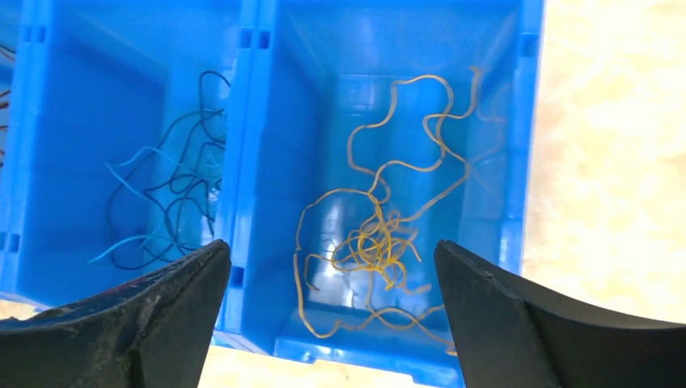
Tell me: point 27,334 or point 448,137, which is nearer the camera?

point 27,334

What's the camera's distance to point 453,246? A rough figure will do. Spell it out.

thirteen centimetres

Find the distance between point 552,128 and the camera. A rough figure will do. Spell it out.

twenty-seven centimetres

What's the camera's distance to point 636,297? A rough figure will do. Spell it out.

twenty-six centimetres

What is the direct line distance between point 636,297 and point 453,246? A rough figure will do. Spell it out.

twenty-three centimetres

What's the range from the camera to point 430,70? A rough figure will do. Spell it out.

twenty-seven centimetres

